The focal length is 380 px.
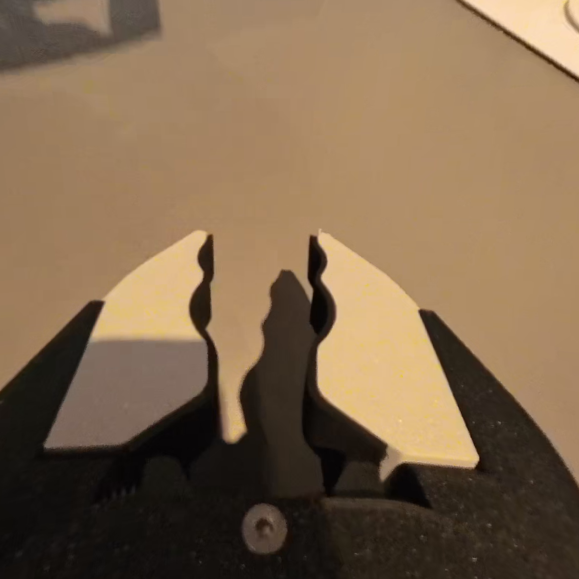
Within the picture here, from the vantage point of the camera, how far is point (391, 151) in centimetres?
22.4

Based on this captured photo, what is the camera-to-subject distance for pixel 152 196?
0.624 feet

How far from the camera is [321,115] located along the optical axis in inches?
8.99

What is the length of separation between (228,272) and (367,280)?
0.089 metres

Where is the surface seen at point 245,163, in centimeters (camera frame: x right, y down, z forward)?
(-2.6, -7.1, 20.6)

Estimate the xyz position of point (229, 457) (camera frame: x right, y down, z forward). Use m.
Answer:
(-0.024, 0.063, 0.150)

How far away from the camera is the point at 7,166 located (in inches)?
7.28

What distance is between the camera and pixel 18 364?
15.1 cm

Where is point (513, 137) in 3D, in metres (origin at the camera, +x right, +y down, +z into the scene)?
(0.137, -0.095, 0.241)

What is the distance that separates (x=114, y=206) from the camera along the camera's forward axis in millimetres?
185

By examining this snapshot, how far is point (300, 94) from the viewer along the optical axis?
233mm

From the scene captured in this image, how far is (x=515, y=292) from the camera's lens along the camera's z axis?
0.197 meters

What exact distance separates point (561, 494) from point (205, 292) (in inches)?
3.15

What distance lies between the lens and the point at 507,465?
0.223 feet

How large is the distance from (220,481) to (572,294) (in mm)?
186
